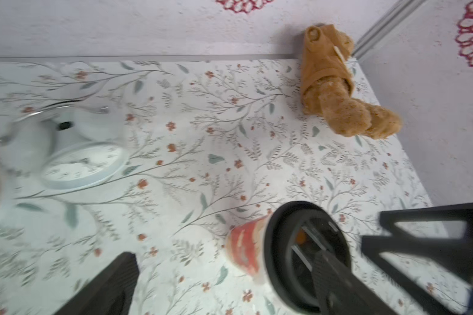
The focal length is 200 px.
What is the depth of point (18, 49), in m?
0.34
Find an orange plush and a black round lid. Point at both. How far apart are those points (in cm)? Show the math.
Orange plush: at (353, 117), depth ≈ 36.0 cm
Black round lid: at (303, 231), depth ≈ 17.6 cm
Gap in the image plane ≈ 19.6 cm
Depth gap = 36.0 − 17.6 = 18.4 cm
Total distance = √(gap in the image plane² + depth gap²) = √(19.6² + 18.4²) = 26.9 cm
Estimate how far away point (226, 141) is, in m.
0.39
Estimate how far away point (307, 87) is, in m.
0.43
